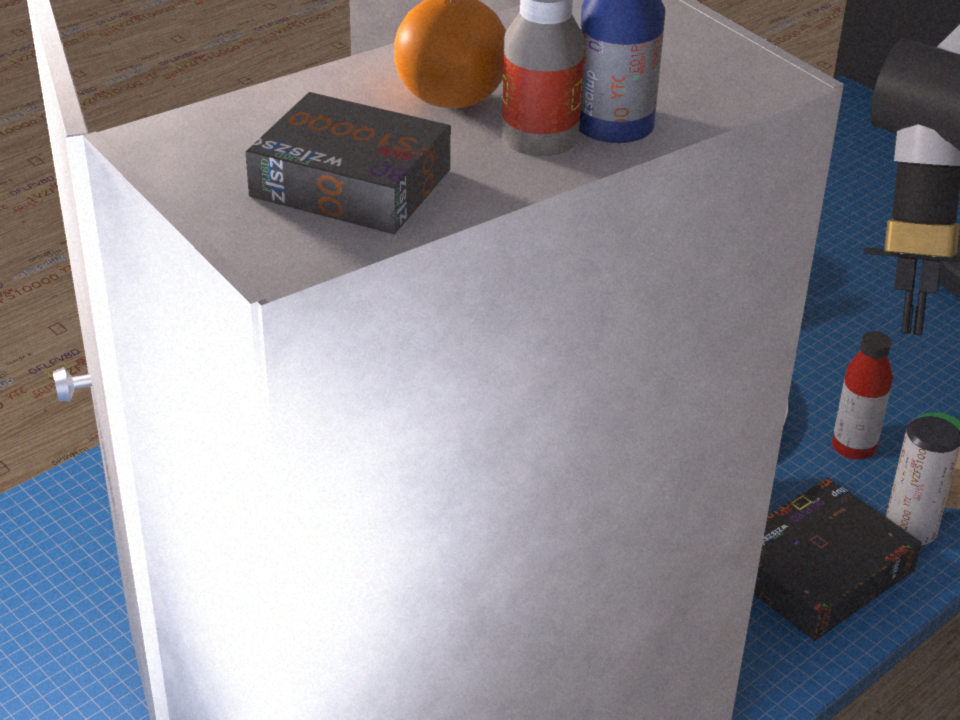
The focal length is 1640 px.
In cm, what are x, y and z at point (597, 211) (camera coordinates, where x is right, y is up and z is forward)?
(7.0, 8.8, 96.9)

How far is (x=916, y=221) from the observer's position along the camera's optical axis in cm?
173.3

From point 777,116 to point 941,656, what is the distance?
1.74 meters

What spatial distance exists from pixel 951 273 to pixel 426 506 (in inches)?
45.39

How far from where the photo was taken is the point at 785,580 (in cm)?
155.3

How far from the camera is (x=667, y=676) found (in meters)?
1.32

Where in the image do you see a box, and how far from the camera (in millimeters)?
(349, 162), 905 millimeters

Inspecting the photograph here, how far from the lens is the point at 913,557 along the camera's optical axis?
1604mm

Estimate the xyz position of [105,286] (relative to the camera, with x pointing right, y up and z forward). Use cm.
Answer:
(-24.0, 4.7, 105.0)

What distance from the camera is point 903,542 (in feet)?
5.24

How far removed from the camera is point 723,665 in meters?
1.37

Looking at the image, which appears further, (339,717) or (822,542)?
(822,542)

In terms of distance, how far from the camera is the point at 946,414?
70.33 inches

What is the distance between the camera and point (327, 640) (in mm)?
1032

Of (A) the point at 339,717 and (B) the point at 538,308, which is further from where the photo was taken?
(A) the point at 339,717

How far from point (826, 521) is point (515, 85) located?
0.81 meters

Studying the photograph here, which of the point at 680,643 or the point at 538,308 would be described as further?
the point at 680,643

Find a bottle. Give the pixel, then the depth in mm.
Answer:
(542, 79), 943 mm

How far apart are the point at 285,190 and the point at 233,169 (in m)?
0.05
